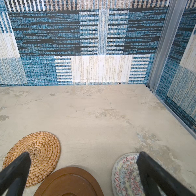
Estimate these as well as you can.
Question: Along the direction of approach, how far does the dark brown coaster seen at 69,181 lie ahead of the tips?
Answer: 1.7 inches

Question: Along the direction of approach, how far does the rattan coaster seen at 41,147 lie ahead of the tips?
Answer: 4.0 inches

Question: Along the direction of approach, how far does the pale patterned coaster seen at 124,173 lie ahead of the tips?
Answer: 2.1 inches

Question: how much to nudge the hand left or right for the pale patterned coaster seen at 124,173
Answer: 2.9 inches right

Question: To center the dark brown coaster seen at 69,181 on the gripper's axis, what sideways and vertical motion is required?
Answer: 0.8 inches left, 4.4 inches down

Question: If I wanted my jaws lined up with the rattan coaster seen at 41,147, how far would I slide sideways?
Answer: 3.5 inches left

